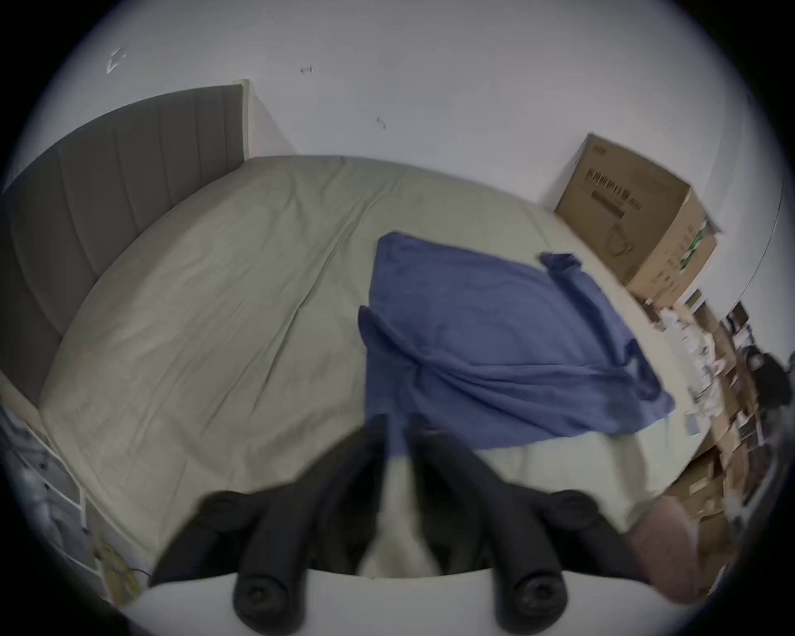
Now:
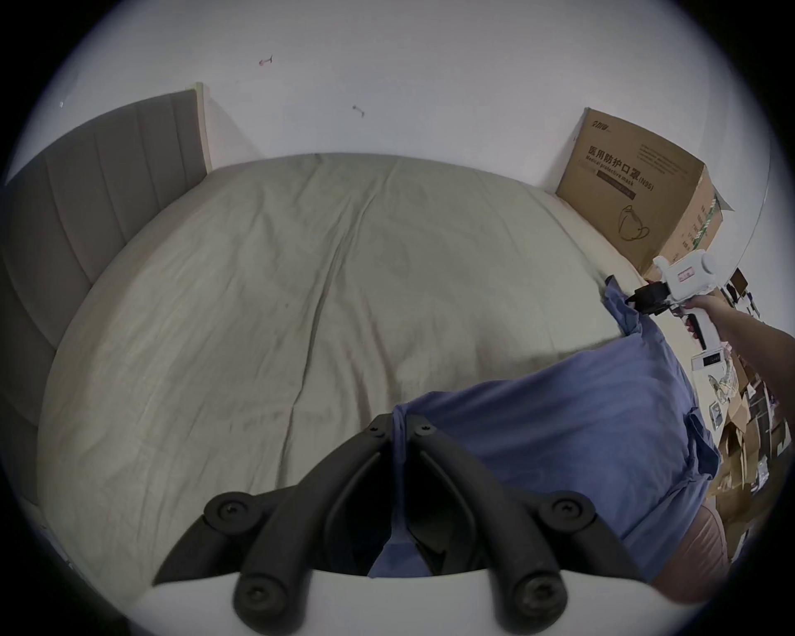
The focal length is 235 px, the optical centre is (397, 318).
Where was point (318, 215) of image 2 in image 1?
[337, 204]
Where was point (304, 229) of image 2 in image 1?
[326, 212]
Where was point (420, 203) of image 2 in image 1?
[418, 204]
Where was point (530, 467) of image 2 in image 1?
[456, 371]
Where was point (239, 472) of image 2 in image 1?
[258, 339]
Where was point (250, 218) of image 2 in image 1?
[285, 200]
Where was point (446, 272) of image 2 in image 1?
[423, 250]
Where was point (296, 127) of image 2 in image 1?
[327, 131]
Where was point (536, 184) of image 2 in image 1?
[536, 202]
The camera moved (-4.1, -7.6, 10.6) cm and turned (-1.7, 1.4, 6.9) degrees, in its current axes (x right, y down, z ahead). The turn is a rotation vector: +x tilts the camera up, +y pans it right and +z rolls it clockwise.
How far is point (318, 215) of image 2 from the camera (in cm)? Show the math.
Match in image 1: (337, 204)
Lens distortion: too large to triangulate
Depth by eye: about 34.8 cm
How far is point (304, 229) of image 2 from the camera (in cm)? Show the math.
Match in image 1: (326, 212)
Lens distortion: too large to triangulate
Depth by eye: about 31.5 cm
